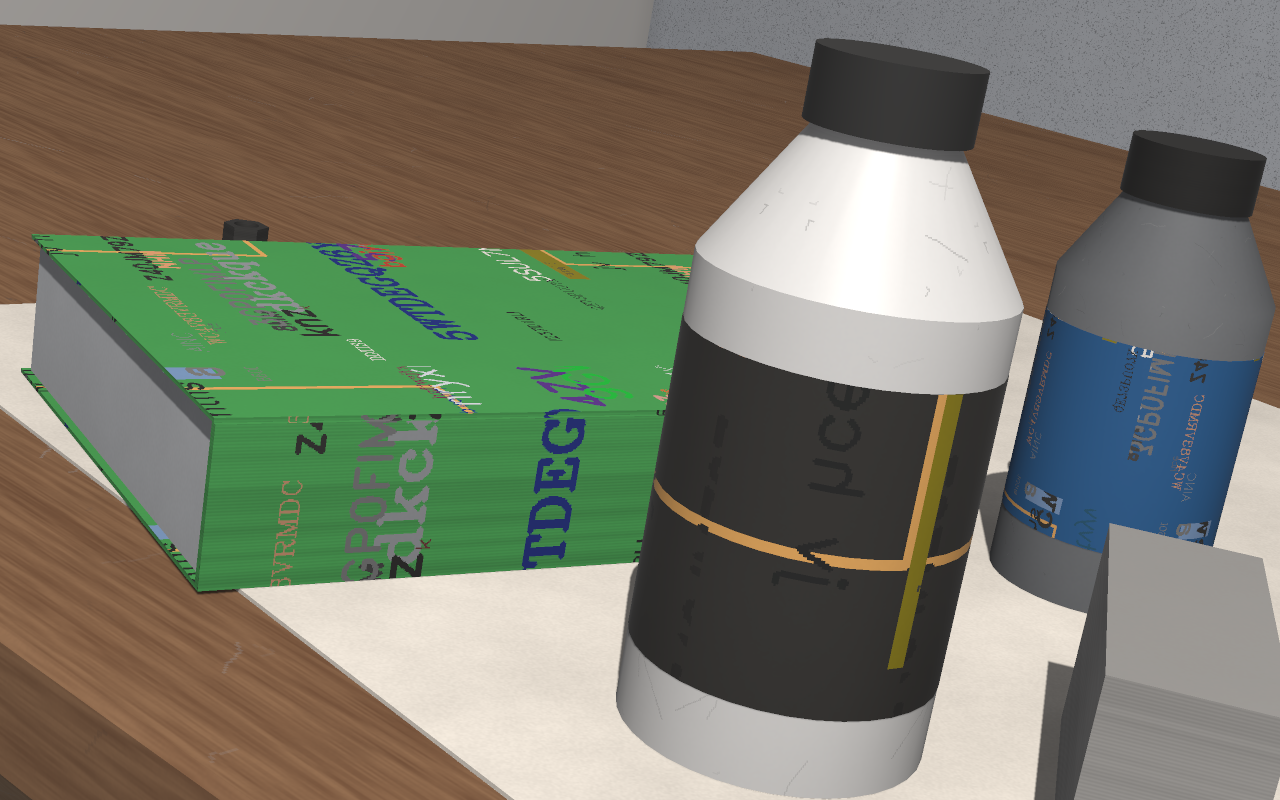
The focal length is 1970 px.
Operator: How far does the camera sit from the nut at 245,230? I need it in m.
Robot: about 0.651 m
Operator: Please estimate how far the nut at 245,230 lies from the bottle at 1140,369. I need it in m.
Robot: about 0.326 m
Operator: In this picture, how far from the camera is the book at 363,400? I need it in m.
Robot: about 0.400 m
Operator: distance from the book at 363,400 to the point at 1229,595? I need it in m.
Robot: about 0.172 m
Operator: Estimate the camera's range to the point at 1275,599. I need it in m.
Robot: about 0.485 m
Operator: dist the point at 926,615 to the point at 708,665? I need it in m.
Robot: about 0.039 m
